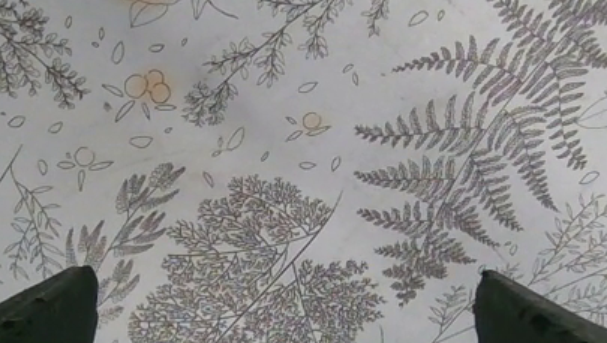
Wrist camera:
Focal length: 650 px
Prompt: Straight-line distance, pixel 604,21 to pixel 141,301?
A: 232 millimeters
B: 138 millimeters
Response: A

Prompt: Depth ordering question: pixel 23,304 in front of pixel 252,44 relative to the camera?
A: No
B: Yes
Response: B

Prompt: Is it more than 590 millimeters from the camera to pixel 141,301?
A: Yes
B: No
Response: B

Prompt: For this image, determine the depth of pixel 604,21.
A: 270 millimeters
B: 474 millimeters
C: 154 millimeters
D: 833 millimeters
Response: A

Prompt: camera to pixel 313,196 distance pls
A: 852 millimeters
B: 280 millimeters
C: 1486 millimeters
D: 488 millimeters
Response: B

